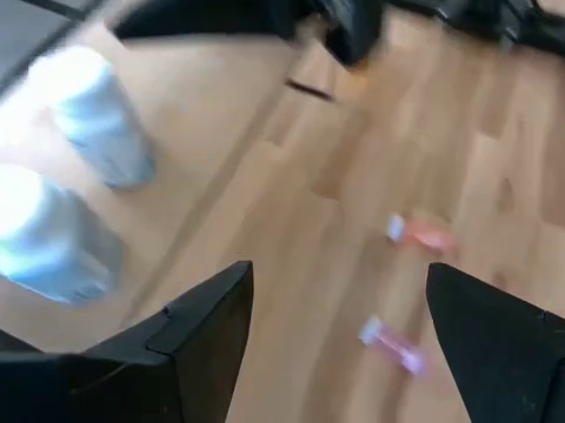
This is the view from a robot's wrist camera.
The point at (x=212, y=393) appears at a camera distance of 7.4 centimeters.
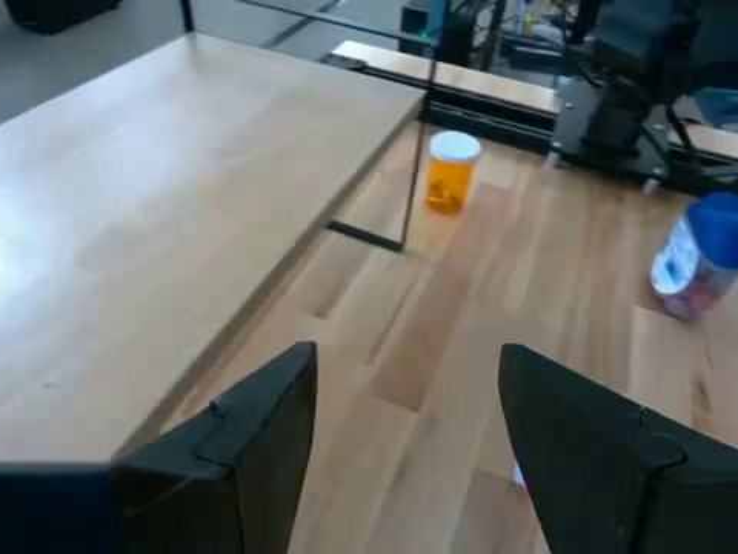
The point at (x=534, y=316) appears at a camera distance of 40.4 centimeters.
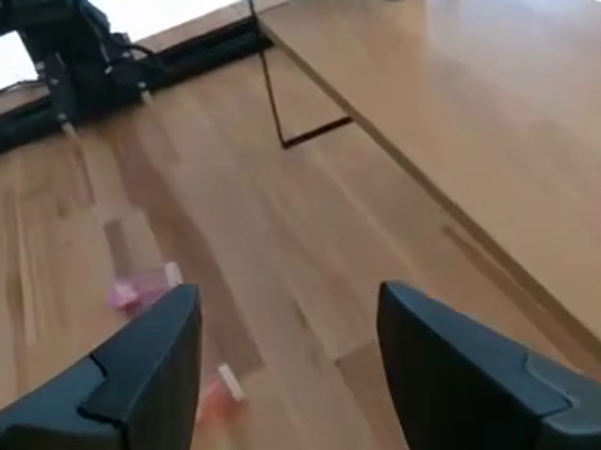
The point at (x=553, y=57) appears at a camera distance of 36.4 centimeters.
